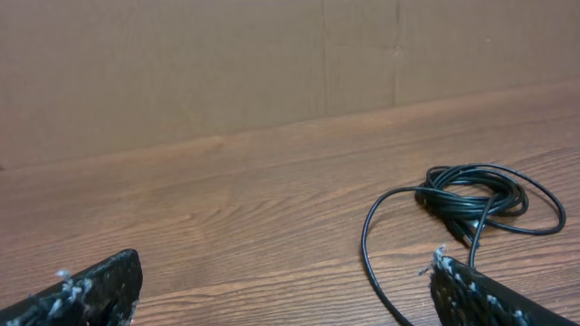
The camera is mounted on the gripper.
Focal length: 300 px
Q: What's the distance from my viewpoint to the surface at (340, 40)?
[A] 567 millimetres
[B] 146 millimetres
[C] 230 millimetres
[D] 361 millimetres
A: A
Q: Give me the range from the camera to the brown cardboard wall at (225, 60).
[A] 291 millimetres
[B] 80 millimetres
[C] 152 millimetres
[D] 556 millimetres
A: D
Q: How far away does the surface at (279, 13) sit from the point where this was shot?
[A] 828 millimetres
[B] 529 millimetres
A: B
